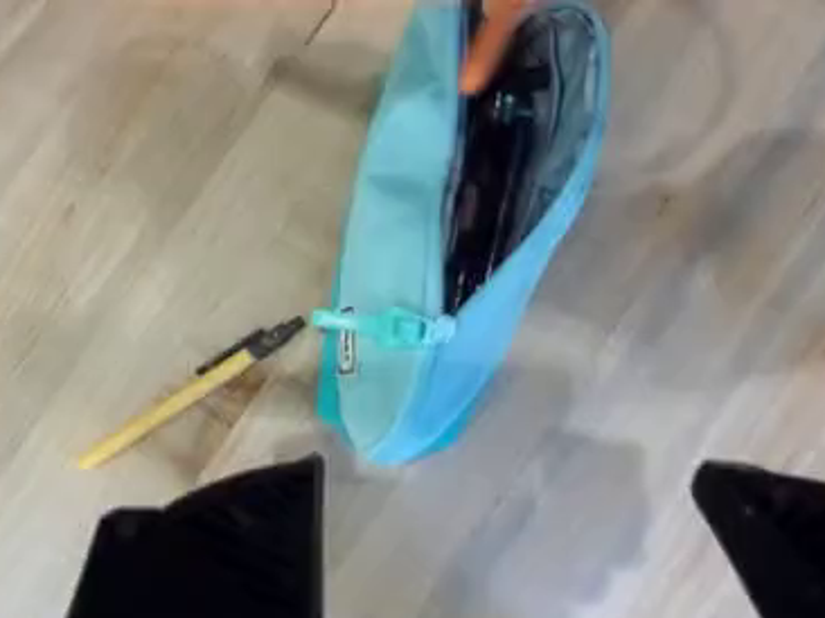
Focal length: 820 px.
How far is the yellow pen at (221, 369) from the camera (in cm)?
44.6
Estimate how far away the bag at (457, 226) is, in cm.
38.8
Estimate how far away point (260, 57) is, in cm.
45.6
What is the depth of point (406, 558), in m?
0.438
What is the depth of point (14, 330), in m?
0.459
